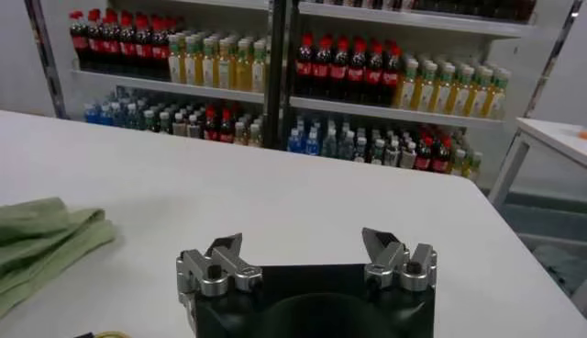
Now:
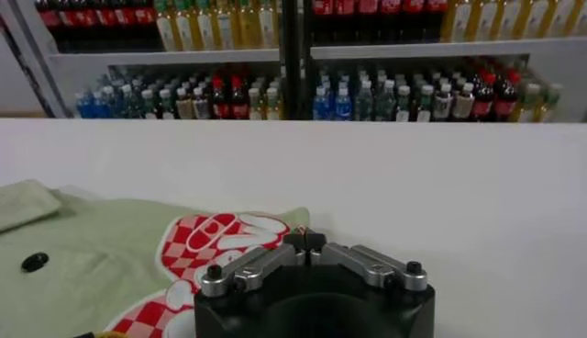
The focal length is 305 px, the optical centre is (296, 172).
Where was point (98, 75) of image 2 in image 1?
[108, 92]
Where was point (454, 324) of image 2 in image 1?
[308, 248]
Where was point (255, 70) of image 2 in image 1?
[244, 107]
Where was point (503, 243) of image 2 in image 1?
[350, 222]
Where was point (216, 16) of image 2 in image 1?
[218, 62]
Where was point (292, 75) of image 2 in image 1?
[273, 116]
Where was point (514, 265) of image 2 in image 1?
[350, 231]
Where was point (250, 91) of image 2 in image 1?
[237, 124]
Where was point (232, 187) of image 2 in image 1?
[209, 179]
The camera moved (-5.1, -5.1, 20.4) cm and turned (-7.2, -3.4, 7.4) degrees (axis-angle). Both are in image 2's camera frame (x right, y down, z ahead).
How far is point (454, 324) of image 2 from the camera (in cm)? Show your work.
Same point in image 1: (308, 248)
Lens distortion: small
With the camera's turn undone = (308, 248) rotated by (7.2, 3.4, -7.4) degrees = (333, 205)
Shift in x = 333 - 454 = -121 px
Pixels from centre = 333 - 296 = 37 px
Depth = (focal length · move right - pixels from centre · move ahead) / shift = (305 · (-5.1) - 37 · 20.4) / (-121) = (-1555.5 - 754.8) / (-121) = -2310.3 / (-121) = 19.1 cm
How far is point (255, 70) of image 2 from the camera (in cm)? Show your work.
Same point in image 1: (244, 107)
Lens distortion: small
With the camera's turn undone = (244, 107) rotated by (7.2, 3.4, -7.4) degrees = (250, 73)
Shift in x = 250 - 255 = -5 px, too small to triangulate
Depth by eye ≈ 128.0 cm
